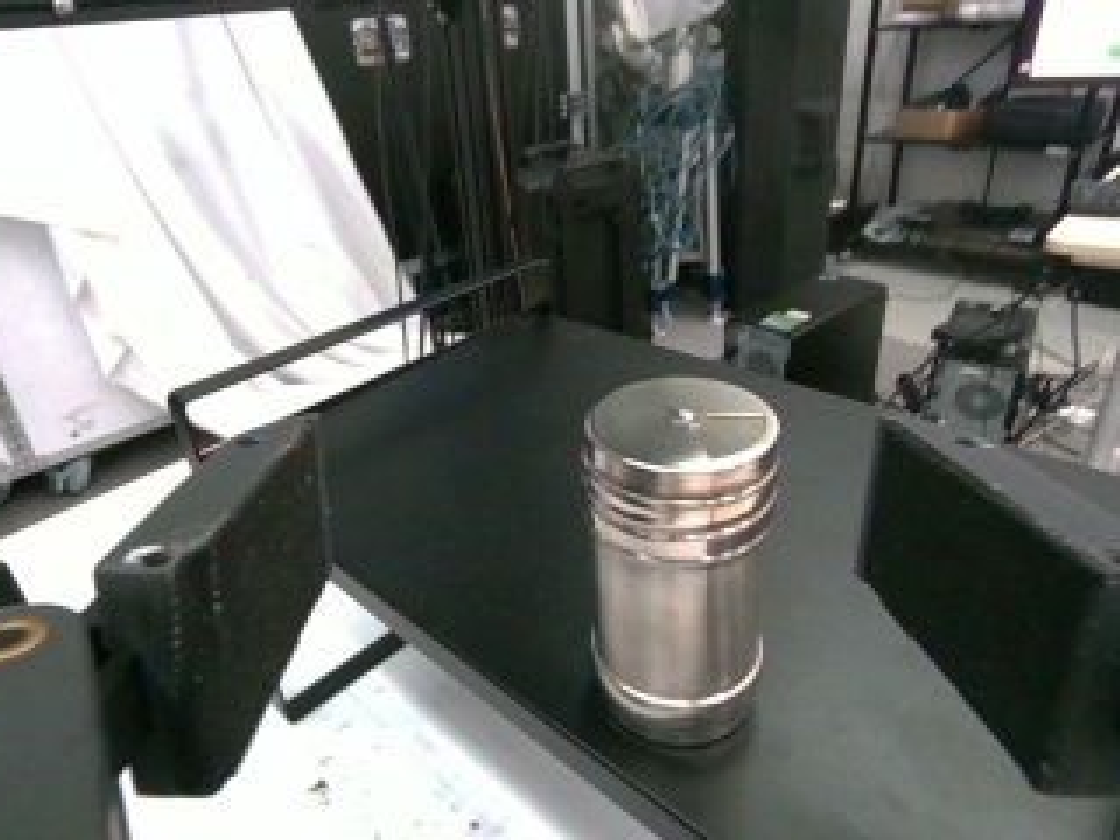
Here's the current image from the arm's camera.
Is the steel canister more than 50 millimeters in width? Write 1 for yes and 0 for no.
0

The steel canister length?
Somewhere around 85 millimeters.

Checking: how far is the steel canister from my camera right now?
Maybe 155 millimeters.

